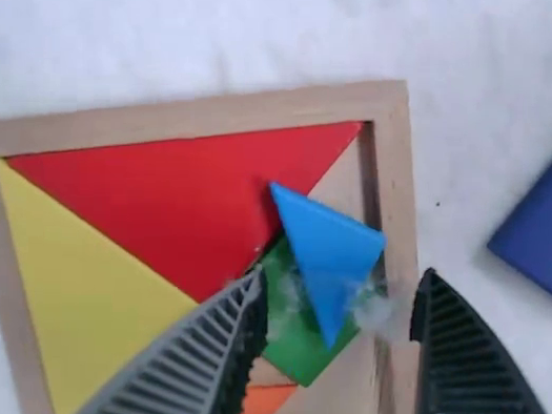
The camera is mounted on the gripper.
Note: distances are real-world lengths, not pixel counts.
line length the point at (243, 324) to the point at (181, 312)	3 centimeters.
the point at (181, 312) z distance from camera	14 centimeters.
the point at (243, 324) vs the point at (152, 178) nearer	The point at (243, 324).
